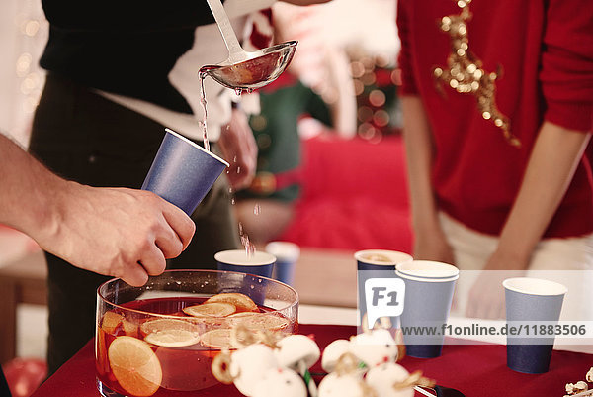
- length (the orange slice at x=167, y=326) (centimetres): 6
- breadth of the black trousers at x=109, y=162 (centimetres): 36
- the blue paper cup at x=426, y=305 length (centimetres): 13
